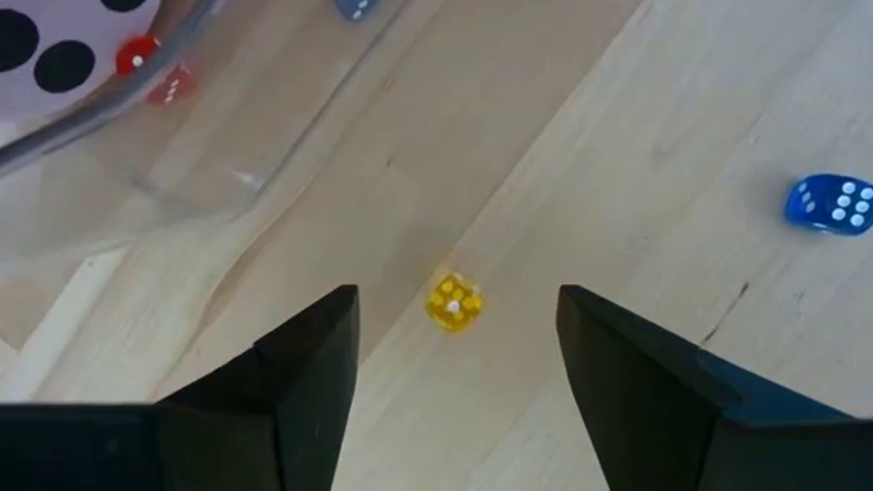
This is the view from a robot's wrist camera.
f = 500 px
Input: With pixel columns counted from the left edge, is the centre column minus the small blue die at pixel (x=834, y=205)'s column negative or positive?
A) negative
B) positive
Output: A)
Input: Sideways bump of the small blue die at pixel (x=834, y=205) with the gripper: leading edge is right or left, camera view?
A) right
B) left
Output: A)
